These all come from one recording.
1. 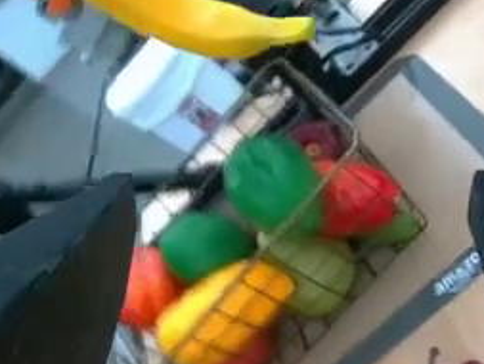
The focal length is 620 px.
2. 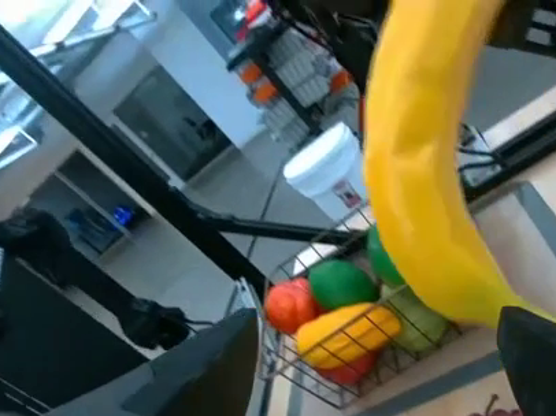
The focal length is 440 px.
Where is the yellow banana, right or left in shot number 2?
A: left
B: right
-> B
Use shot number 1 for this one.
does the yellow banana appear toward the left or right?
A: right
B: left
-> B
